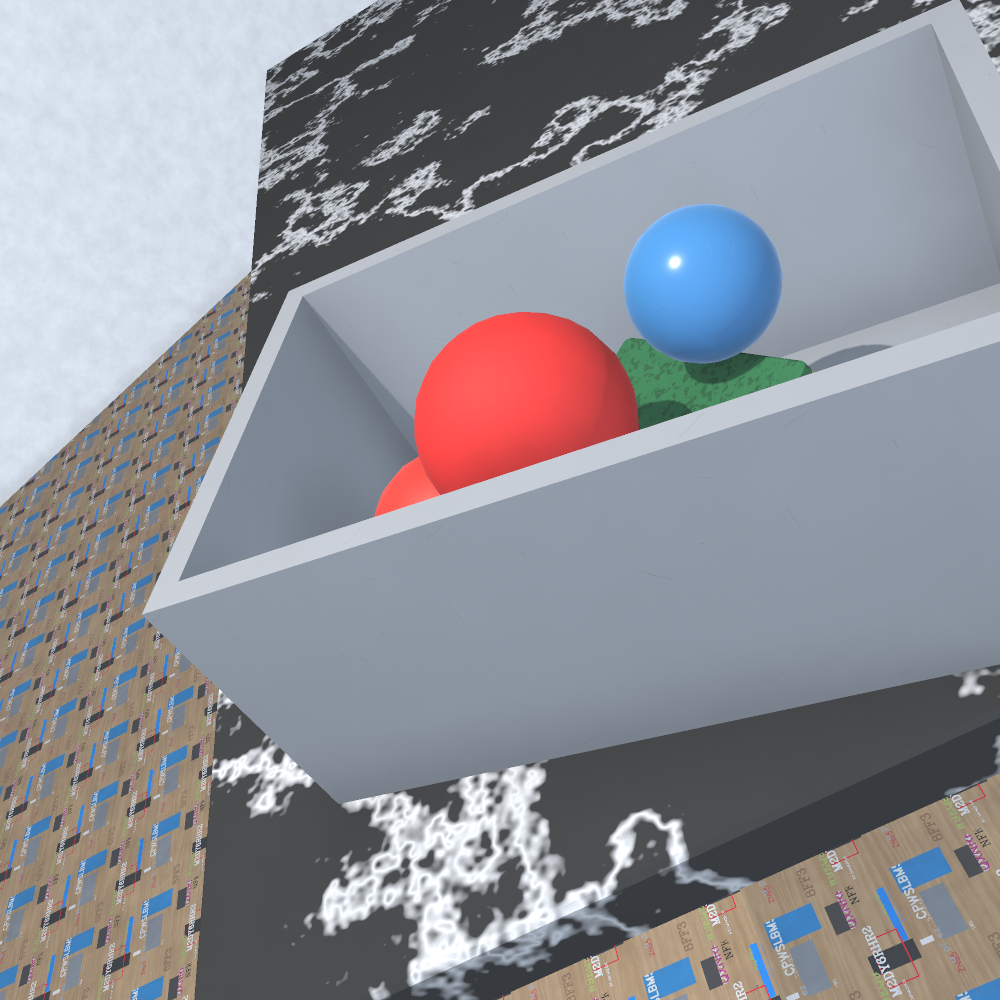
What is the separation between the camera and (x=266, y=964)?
403 millimetres

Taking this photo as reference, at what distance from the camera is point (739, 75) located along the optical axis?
74.4 centimetres

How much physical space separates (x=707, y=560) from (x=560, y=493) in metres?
0.049

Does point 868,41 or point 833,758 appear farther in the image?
point 868,41

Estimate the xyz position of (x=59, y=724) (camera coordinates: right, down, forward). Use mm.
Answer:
(-941, 480, 2397)

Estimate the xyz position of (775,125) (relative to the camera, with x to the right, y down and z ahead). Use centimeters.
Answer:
(10.6, -14.4, 43.1)

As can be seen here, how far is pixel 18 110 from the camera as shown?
329.0 centimetres

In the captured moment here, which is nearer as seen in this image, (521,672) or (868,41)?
(521,672)

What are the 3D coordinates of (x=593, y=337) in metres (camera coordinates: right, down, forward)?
(0.032, -0.055, 0.381)

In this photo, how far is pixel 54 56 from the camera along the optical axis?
332.9cm

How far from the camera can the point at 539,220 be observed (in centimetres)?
47.0

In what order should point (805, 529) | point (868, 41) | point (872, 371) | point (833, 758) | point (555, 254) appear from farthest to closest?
point (555, 254) → point (868, 41) → point (833, 758) → point (805, 529) → point (872, 371)

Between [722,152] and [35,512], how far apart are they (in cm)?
319.0

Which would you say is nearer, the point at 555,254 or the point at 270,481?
the point at 270,481

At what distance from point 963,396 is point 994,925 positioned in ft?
3.672

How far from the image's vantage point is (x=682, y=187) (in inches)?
17.82

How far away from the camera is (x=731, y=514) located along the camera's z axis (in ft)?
1.036

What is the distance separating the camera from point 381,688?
38.9 cm

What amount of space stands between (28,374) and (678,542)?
3.472 m

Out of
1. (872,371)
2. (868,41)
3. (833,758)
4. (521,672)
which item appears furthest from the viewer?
(868,41)

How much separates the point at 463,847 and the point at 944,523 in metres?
0.199

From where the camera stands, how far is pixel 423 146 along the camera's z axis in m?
0.952

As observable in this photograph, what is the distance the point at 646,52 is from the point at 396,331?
458 millimetres
